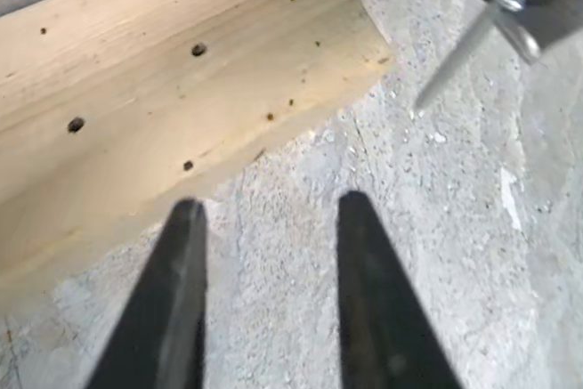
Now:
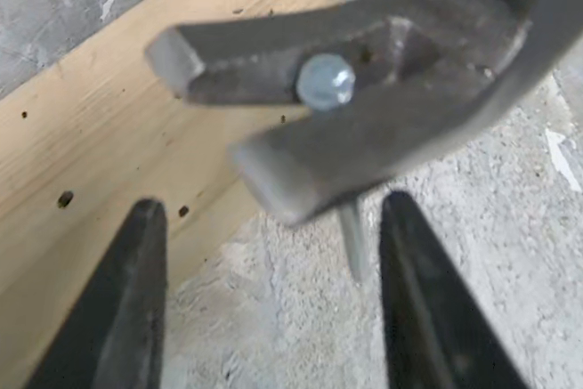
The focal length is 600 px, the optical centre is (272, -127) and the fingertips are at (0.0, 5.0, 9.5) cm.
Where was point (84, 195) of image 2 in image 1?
[94, 125]
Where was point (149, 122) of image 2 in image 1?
[166, 71]
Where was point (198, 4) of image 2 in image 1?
out of view
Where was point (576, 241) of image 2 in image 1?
[508, 273]
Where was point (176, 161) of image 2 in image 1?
[186, 116]
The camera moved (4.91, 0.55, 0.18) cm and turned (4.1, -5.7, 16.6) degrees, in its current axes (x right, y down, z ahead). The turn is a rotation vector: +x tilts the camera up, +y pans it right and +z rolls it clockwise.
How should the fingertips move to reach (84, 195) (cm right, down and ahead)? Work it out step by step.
Same point in image 1: (94, 125)
Lens distortion: small
With the camera's turn undone = (94, 125) rotated by (-4.1, 5.7, -16.6) degrees = (237, 205)
Disparity in x = 237 - 84 = 153 px
Pixels from centre = 237 - 272 = -35 px
Depth = (focal length × move right - pixels from centre × move ahead) / disparity = (600 × 4.91 - (-35) × 0.18) / 153 = (2946 - (-6.3)) / 153 = 2952.3 / 153 = 19.3 cm
Right of the camera ≈ -6.1 cm
Down from the camera ≈ 9.7 cm
From the fingertips = (right, down, depth) - fingertips = (-6.1, 9.7, 19.3) - (0.0, 5.0, 9.5) = (-6.1, 4.7, 9.8) cm
Between the fingers? no
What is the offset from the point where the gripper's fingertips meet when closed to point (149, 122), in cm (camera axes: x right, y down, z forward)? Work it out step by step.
Same point in image 1: (166, 71)
Lens distortion: small
With the camera's turn undone = (166, 71) rotated by (-4.1, 5.7, -16.6) degrees = (292, 132)
Disparity in x = 292 - 149 = 143 px
Pixels from centre = 292 - 272 = 20 px
Depth = (focal length × move right - pixels from centre × move ahead) / disparity = (600 × 4.91 - 20 × 0.18) / 143 = (2946 - 3.6) / 143 = 2942.4 / 143 = 20.6 cm
Right of the camera ≈ -4.2 cm
Down from the camera ≈ 8.0 cm
From the fingertips = (right, down, depth) - fingertips = (-4.2, 8.0, 20.6) - (0.0, 5.0, 9.5) = (-4.2, 3.0, 11.1) cm
Between the fingers? no
